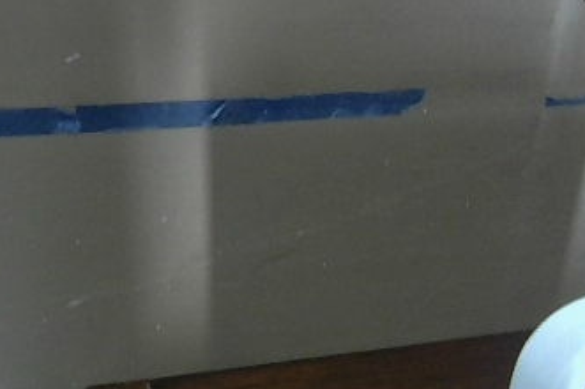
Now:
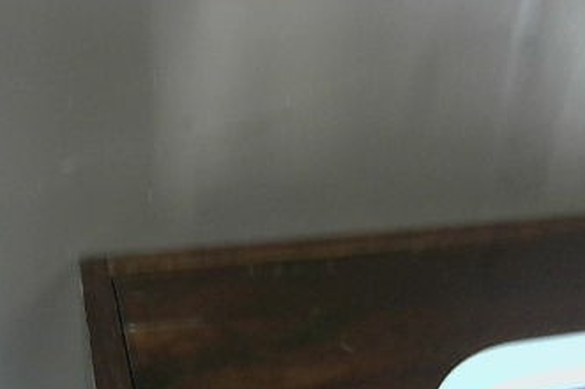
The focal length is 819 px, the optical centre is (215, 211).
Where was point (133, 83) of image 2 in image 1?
[142, 224]
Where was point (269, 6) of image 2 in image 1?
[281, 146]
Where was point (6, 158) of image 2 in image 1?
[10, 298]
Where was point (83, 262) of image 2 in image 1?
out of view
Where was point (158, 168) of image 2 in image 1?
[165, 303]
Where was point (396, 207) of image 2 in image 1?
[406, 331]
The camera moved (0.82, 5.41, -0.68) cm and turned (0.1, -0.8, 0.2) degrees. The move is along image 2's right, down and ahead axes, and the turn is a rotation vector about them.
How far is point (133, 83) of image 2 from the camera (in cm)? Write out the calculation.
In image 1: (142, 224)
Lens distortion: small
Corrected for the turn = (142, 224) rotated by (-0.1, 0.8, -0.2) degrees = (154, 226)
Parallax in y = 226 - 83 = 143 px
Pixels from centre = 226 - 211 = 15 px
Depth = (focal length * move down - pixels from centre * move ahead) / parallax = (819 * 5.41 - 15 * (-0.68)) / 143 = (4430.79 - (-10.2)) / 143 = 4440.99 / 143 = 31.1 cm
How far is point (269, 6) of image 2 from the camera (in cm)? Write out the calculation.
In image 1: (281, 146)
Lens distortion: small
Corrected for the turn = (281, 146) rotated by (-0.1, 0.8, -0.2) degrees = (292, 147)
Parallax in y = 147 - 6 = 141 px
Pixels from centre = 147 - 211 = -64 px
Depth = (focal length * move down - pixels from centre * move ahead) / parallax = (819 * 5.41 - (-64) * (-0.68)) / 141 = (4430.79 - 43.52) / 141 = 4387.27 / 141 = 31.1 cm
